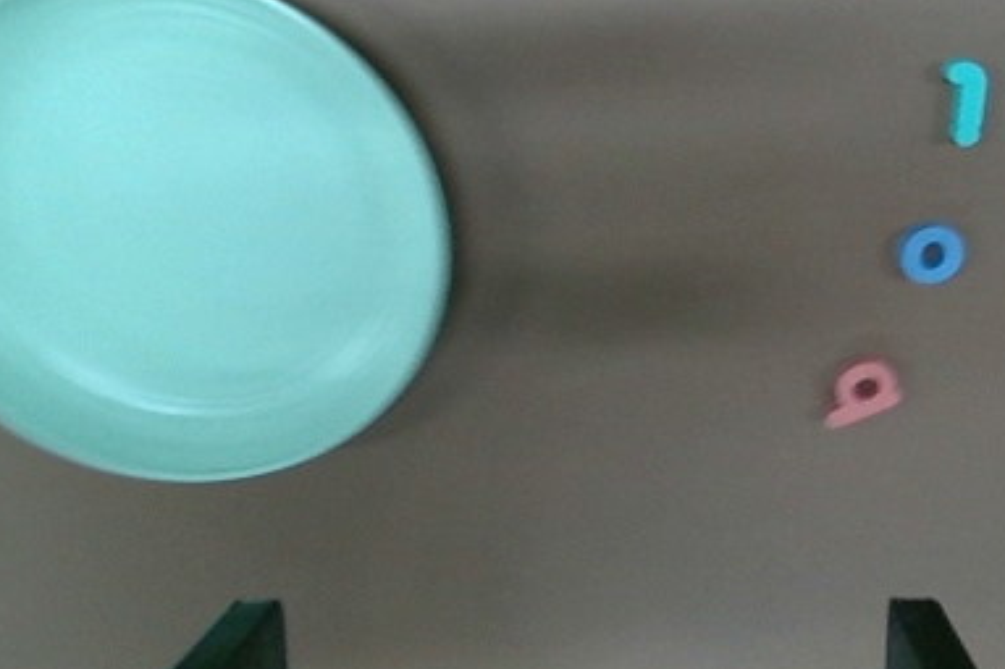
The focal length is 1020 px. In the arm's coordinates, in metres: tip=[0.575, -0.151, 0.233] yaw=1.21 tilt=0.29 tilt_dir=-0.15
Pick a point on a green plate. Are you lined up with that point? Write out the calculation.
Green plate: pixel (153, 213)
Where the gripper would land: (585, 167)
Gap right in the picture ≈ -0.164 m
Gap up in the picture ≈ -0.011 m
Picture right, in the arm's axes = (cos(yaw), sin(yaw)) = (cos(1.21), sin(1.21)) = (0.353, 0.936)
Picture up, in the arm's axes = (-sin(yaw), cos(yaw)) = (-0.936, 0.353)
Move = gap right × picture right + gap up × picture up = -0.164 × (0.353, 0.936) + (-0.011) × (-0.936, 0.353) = (-0.048, -0.157) m
Target = tip + move = (0.575, -0.151) + (-0.048, -0.157) = (0.527, -0.308) m
Distance to move = √((-0.048)² + (-0.157)²) = 0.164 m
Lined up (within 0.02 m)? 0.164 ≥ 0.02, so no
